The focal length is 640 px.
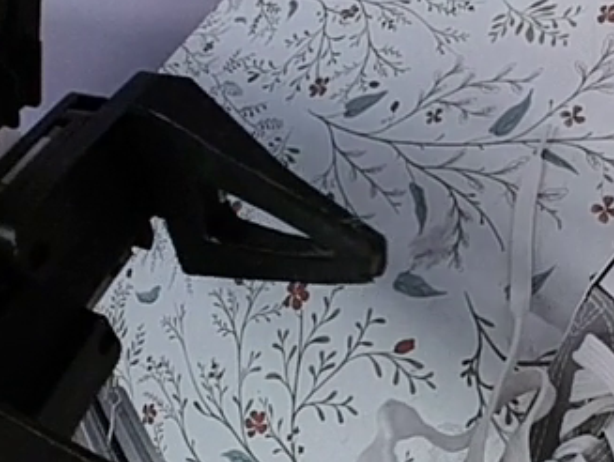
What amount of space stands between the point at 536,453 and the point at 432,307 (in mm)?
125

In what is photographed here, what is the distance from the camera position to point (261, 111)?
18.84 inches

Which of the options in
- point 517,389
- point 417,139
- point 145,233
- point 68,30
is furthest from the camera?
point 68,30

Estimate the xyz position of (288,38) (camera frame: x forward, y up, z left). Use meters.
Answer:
(0.510, 0.157, 0.018)

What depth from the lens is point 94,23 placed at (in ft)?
2.098

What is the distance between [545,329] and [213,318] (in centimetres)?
21.1

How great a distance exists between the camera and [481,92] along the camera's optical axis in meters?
0.362

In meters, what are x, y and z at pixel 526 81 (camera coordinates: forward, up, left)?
(0.346, 0.087, -0.124)

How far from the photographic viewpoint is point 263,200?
0.574ft

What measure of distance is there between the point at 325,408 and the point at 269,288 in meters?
0.091

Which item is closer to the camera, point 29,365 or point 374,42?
point 29,365

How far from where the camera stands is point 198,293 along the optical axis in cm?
42.0

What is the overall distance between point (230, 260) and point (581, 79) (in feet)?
0.759

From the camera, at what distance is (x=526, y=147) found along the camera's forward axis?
0.324m

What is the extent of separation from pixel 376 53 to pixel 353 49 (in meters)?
0.024

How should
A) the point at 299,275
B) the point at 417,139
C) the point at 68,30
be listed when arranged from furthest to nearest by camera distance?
the point at 68,30 > the point at 417,139 > the point at 299,275

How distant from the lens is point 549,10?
36.3 cm

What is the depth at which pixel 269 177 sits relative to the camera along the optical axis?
0.171m

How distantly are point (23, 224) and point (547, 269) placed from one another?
0.229m

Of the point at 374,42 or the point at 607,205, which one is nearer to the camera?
the point at 607,205

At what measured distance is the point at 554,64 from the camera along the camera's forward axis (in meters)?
0.340

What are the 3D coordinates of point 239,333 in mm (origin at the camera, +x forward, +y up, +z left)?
(380, -61, 41)
